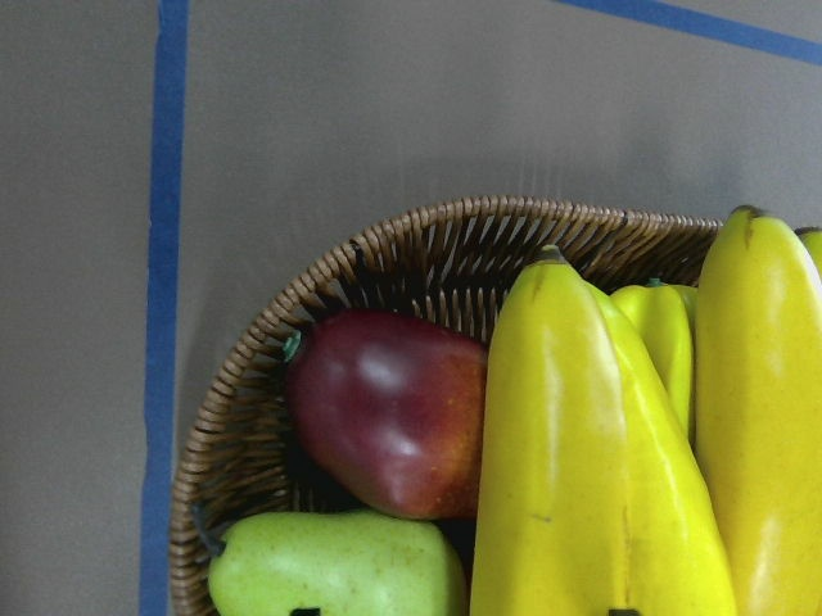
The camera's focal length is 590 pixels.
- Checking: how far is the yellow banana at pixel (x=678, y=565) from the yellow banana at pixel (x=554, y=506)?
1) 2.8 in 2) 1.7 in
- 2)
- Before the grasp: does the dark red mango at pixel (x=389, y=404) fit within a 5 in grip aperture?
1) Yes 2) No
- 1)
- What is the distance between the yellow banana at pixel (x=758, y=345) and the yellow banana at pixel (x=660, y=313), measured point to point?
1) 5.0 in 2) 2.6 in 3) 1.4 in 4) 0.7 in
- 3)
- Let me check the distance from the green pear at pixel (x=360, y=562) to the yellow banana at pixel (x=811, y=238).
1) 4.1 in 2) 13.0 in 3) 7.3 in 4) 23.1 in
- 3)
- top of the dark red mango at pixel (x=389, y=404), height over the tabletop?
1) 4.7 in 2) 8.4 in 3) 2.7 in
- 3)
